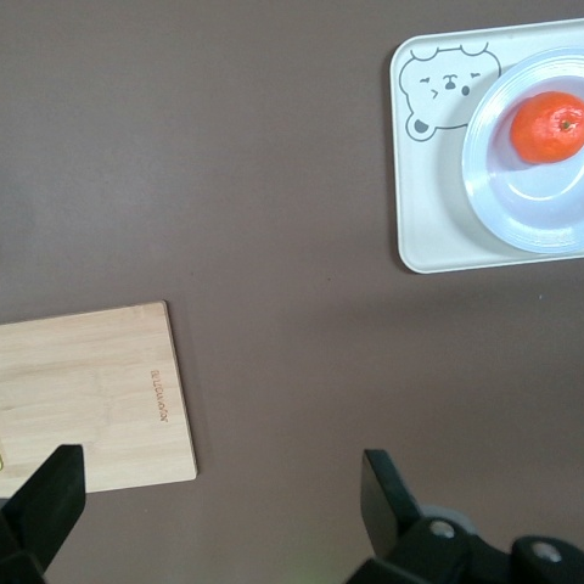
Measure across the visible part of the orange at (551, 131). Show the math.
True size ≈ 7.4 cm
Opposite edges: (551, 91), (551, 162)
Size in the image = 162 − 91 = 71 px
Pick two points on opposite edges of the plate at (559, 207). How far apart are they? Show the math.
True size ≈ 22.9 cm
Opposite edges: (550, 50), (550, 252)
Size in the image = 252 − 50 = 202 px
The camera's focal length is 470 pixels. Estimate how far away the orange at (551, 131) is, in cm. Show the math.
Depth = focal length × true size ÷ size in the image = 470 × 7.4 ÷ 71 = 49.0 cm
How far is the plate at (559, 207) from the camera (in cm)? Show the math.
Depth = focal length × true size ÷ size in the image = 470 × 22.9 ÷ 202 = 53.3 cm
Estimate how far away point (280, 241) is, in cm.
57.1
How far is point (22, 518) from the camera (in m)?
0.113
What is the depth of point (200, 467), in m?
0.625
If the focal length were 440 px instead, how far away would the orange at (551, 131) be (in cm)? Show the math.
Depth = focal length × true size ÷ size in the image = 440 × 7.4 ÷ 71 = 45.9 cm
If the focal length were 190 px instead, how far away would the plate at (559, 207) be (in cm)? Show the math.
Depth = focal length × true size ÷ size in the image = 190 × 22.9 ÷ 202 = 21.5 cm
